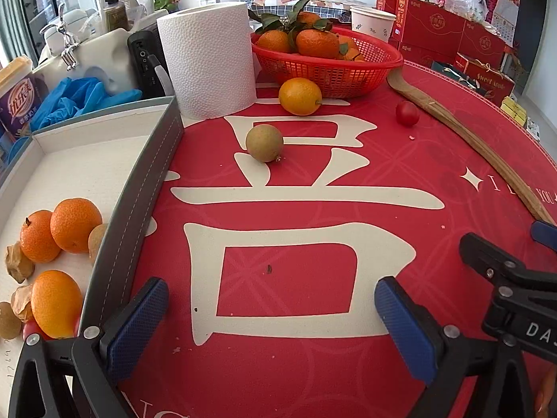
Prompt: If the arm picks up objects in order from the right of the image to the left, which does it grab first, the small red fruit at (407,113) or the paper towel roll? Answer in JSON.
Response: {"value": "the small red fruit"}

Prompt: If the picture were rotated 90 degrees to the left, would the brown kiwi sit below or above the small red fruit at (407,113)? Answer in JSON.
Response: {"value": "below"}

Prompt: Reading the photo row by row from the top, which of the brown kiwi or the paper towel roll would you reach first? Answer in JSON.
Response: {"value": "the paper towel roll"}

